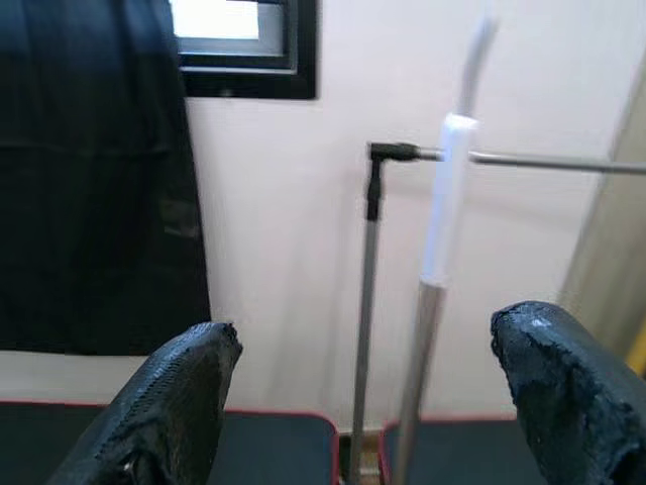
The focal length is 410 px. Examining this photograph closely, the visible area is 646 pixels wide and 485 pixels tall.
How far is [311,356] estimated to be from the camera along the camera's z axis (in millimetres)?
842

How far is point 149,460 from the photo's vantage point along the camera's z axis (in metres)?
0.063

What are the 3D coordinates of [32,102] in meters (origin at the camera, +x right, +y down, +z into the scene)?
(-0.380, -0.178, 0.532)

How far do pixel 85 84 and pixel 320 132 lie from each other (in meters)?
0.326

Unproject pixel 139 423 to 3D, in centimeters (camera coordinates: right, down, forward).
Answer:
(-2.9, 3.0, 6.5)

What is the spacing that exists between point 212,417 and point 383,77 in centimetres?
59.8

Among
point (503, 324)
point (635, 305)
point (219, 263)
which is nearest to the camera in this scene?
point (503, 324)

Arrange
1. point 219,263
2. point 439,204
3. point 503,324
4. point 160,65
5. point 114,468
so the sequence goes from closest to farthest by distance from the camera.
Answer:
point 114,468, point 503,324, point 439,204, point 160,65, point 219,263

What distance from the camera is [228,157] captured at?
0.637 metres

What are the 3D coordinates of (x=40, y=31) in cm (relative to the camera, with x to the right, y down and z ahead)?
(-35.1, -25.7, 50.6)

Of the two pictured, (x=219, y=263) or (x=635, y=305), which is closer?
(x=219, y=263)

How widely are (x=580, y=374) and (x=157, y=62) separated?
60.5cm

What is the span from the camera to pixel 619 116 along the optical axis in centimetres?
66.5

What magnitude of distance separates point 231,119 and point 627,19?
0.597 m

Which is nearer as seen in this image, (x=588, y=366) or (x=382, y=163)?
(x=588, y=366)

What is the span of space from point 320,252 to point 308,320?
15.6cm

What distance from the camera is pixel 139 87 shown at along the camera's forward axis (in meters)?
0.541

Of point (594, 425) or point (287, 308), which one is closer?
point (594, 425)

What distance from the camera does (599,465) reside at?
6.6 centimetres

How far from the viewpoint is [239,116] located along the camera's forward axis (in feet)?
2.008

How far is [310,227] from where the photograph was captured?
2.323ft

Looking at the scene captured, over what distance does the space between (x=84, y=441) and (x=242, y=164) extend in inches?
23.78

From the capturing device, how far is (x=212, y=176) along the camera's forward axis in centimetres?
64.8
